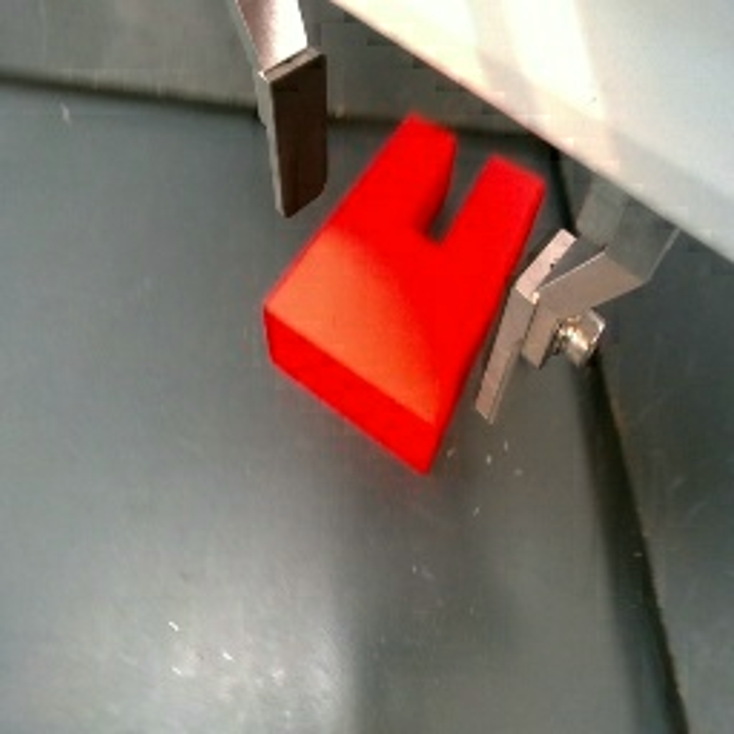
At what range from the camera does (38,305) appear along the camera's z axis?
17.1cm

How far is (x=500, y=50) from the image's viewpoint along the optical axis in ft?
0.231

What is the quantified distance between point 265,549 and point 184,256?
101 mm

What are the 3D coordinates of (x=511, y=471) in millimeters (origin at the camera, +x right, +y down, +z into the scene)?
(51, 25, 148)

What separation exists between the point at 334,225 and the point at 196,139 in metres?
0.103

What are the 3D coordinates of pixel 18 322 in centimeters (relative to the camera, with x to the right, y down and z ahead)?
(-12.7, -1.3, 16.7)

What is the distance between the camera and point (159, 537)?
13.4cm

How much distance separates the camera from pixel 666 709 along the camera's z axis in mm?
118

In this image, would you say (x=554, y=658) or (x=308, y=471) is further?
(x=308, y=471)

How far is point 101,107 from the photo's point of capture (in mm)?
228

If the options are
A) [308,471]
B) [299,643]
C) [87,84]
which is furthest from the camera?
[87,84]

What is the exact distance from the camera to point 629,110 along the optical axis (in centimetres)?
6.1

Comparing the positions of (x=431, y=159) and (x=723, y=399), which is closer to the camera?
(x=723, y=399)

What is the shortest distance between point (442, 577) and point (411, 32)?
10.7 cm

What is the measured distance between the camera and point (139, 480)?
5.58 inches

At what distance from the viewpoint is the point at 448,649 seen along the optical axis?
124mm

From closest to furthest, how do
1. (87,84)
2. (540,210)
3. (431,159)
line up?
(431,159) → (540,210) → (87,84)

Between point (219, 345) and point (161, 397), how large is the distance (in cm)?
2.4

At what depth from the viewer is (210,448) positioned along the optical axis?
14.8 cm

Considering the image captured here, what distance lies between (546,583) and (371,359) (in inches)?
2.84

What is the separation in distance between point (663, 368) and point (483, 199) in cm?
7.5

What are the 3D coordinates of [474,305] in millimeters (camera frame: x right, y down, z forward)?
(38, -16, 147)
